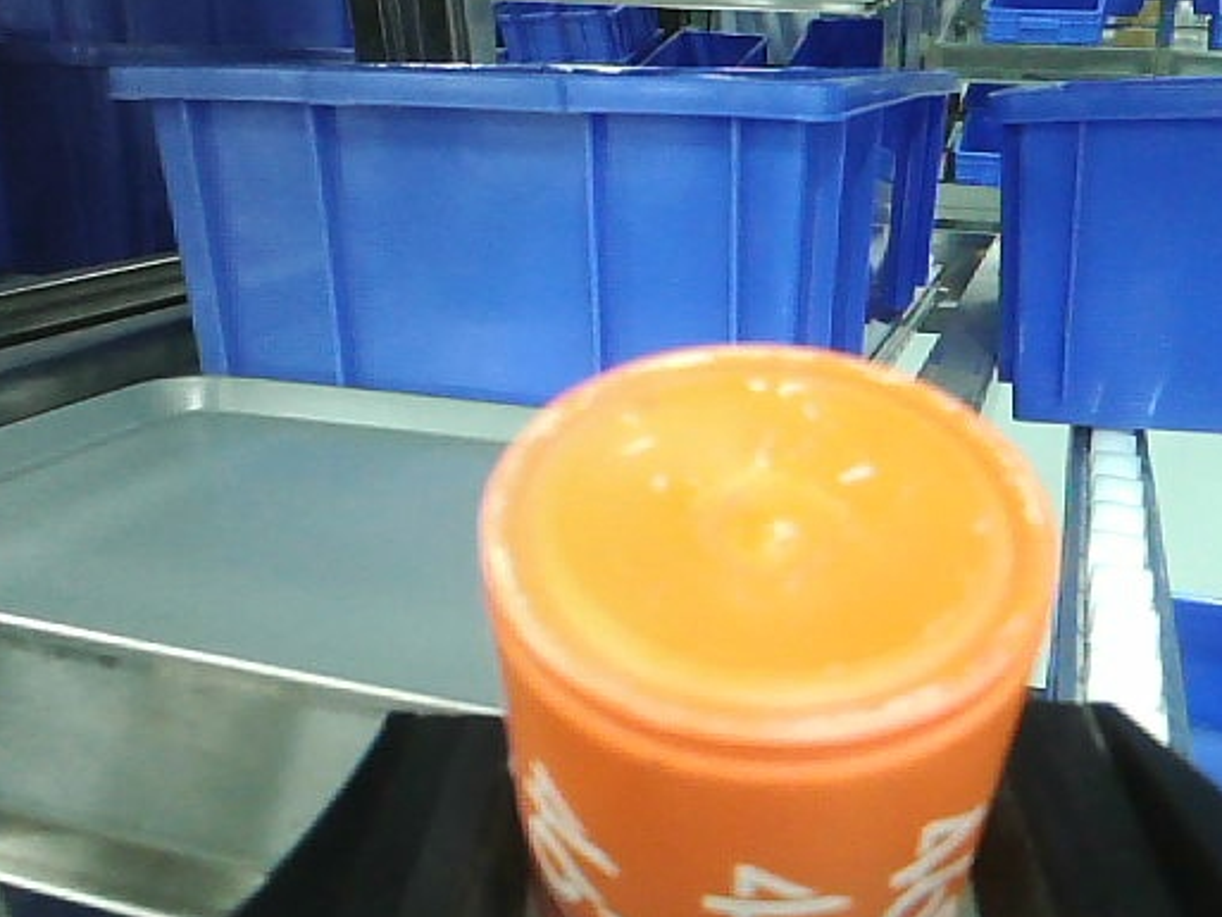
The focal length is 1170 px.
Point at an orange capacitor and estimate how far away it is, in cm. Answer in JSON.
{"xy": [772, 553], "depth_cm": 8.9}
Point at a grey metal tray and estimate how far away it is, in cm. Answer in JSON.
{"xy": [215, 508], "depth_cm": 47.1}
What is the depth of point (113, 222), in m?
0.851
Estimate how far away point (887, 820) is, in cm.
8.4
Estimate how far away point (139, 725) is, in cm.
33.7
